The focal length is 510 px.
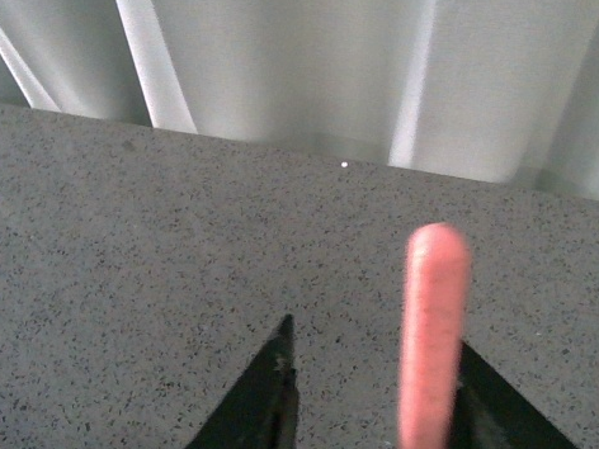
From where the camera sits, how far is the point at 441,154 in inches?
13.86

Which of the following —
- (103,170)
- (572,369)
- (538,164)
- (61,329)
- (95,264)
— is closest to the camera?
(572,369)

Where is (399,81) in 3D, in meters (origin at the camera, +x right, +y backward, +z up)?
(0.065, -0.329, 0.094)

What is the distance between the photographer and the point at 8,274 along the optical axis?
0.332 m

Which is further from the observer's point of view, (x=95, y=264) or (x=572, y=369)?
(x=95, y=264)

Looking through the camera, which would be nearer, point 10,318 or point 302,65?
point 10,318

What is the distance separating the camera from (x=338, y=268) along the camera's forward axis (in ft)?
1.046

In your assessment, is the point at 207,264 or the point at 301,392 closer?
the point at 301,392

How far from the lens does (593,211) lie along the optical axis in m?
0.336

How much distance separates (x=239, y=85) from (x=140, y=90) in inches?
4.40

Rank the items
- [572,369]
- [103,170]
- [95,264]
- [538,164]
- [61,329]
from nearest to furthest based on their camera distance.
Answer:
[572,369]
[61,329]
[95,264]
[538,164]
[103,170]

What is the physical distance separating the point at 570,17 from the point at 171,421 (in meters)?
0.299

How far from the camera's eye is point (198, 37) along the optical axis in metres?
0.332

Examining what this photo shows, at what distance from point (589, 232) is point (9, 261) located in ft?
1.259

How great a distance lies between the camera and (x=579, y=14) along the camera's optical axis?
0.858ft

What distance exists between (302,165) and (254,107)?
0.058 meters

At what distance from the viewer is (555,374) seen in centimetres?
26.7

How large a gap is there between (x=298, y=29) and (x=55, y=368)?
26.1 centimetres

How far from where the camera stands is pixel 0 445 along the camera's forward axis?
262 mm

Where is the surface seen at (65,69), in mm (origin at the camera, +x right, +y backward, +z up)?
(-186, -400, 124)

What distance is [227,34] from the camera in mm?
332

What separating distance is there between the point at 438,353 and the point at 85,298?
0.285m

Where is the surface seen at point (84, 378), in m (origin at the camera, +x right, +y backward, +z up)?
(-0.119, -0.283, -0.086)
